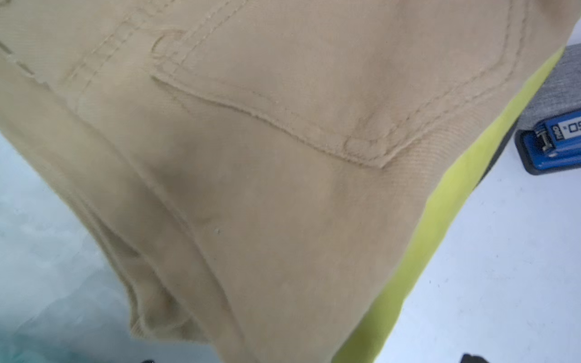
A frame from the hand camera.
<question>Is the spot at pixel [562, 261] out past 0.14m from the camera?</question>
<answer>Yes</answer>
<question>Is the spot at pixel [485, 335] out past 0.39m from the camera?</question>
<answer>No</answer>
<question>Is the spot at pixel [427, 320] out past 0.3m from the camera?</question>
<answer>No</answer>
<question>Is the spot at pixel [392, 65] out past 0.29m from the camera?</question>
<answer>No</answer>
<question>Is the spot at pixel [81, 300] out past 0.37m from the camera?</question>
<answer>No</answer>
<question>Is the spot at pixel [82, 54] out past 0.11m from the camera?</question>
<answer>Yes</answer>
